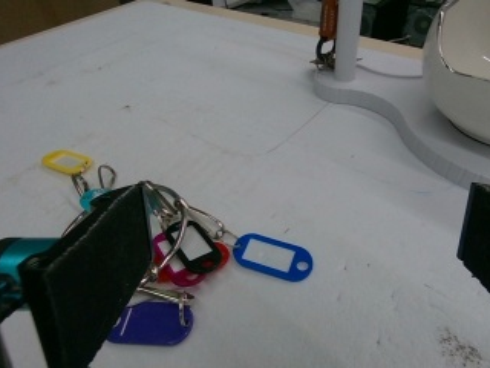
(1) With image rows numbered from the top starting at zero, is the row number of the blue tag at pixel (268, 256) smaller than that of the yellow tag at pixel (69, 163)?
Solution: No.
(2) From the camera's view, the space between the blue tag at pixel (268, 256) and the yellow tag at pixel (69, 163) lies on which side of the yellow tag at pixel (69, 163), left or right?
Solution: Right.
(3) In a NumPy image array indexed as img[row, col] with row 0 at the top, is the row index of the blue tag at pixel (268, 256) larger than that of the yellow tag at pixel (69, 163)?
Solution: Yes.
